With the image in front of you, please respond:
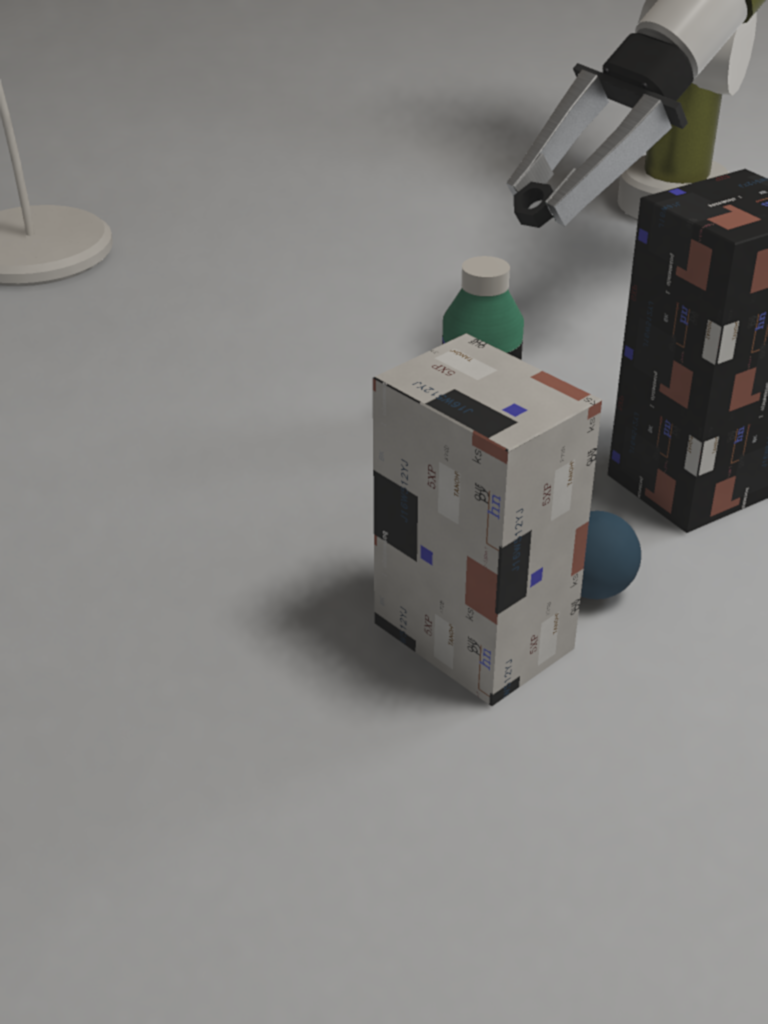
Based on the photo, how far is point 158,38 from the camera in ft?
5.319

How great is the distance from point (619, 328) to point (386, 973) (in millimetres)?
596

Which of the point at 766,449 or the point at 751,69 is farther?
the point at 751,69

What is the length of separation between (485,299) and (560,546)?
224 mm

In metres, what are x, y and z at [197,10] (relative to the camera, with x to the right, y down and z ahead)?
(-0.246, -0.662, 1.722)

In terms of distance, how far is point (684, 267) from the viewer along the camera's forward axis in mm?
718

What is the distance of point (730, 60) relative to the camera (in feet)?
3.488

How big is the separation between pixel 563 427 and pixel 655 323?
183 mm

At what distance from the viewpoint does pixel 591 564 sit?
711mm

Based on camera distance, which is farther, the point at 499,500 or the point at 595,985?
the point at 499,500

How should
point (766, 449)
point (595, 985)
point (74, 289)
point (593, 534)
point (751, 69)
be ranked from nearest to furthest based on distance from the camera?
point (595, 985)
point (593, 534)
point (766, 449)
point (74, 289)
point (751, 69)

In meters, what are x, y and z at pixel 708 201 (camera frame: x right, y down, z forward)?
(0.180, -0.172, 0.725)

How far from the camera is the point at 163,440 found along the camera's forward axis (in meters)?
0.878

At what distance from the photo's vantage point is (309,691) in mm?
682

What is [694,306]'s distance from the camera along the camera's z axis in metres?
0.721

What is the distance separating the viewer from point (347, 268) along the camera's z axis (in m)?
1.091

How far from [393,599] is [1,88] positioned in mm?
593
